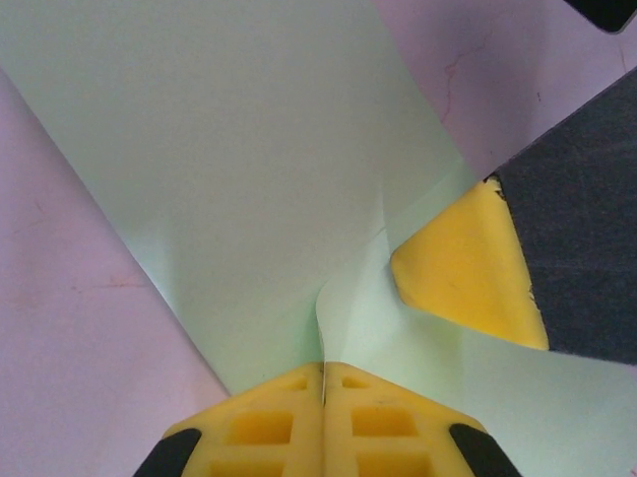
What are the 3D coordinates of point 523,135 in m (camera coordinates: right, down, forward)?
(0.075, -0.038, 0.145)

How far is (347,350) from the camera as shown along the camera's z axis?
0.102 meters

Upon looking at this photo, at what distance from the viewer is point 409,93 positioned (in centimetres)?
12.8

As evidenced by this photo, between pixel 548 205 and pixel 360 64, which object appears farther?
pixel 360 64

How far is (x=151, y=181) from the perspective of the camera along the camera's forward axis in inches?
3.61

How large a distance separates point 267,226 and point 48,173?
0.049 meters

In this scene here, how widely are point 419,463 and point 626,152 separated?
0.201ft

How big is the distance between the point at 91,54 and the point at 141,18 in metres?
0.016

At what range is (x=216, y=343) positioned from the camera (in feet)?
0.296

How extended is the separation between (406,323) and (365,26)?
0.093 m

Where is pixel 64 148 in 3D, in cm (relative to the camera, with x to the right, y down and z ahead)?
(-5.5, -2.0, 8.6)

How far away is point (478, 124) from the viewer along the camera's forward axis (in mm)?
137

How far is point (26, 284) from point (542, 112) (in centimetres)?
17.2

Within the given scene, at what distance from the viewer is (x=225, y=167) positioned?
0.099m

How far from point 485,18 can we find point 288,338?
0.140 metres

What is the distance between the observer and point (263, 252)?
0.099 meters

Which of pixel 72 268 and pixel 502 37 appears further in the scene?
pixel 502 37

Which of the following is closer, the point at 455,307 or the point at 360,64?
the point at 455,307

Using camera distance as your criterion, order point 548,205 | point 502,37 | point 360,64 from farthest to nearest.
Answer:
point 502,37, point 360,64, point 548,205

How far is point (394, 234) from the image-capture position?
0.375 feet

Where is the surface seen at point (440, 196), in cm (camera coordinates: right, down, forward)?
(3.8, -1.3, 12.4)

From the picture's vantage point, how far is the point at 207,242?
0.094m

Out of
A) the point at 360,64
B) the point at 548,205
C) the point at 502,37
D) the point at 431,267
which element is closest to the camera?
the point at 548,205
